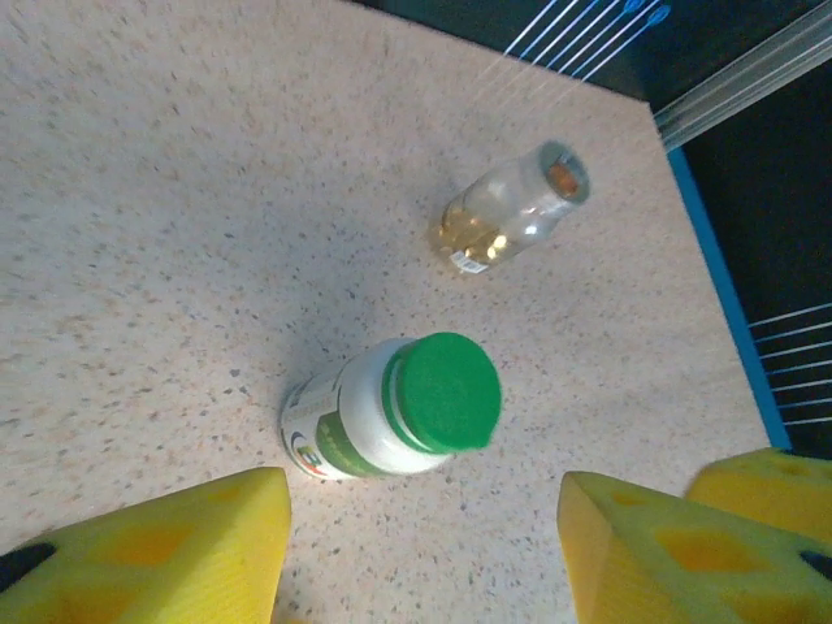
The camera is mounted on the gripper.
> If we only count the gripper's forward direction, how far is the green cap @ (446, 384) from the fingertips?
2.8 inches
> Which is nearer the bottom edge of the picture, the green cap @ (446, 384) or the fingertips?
the fingertips
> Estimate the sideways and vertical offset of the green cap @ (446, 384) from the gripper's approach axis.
0.3 inches right, 0.9 inches down
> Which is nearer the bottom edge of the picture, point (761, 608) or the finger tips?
point (761, 608)
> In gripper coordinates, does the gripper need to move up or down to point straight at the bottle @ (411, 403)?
down
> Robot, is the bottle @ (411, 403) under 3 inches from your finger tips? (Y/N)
Y
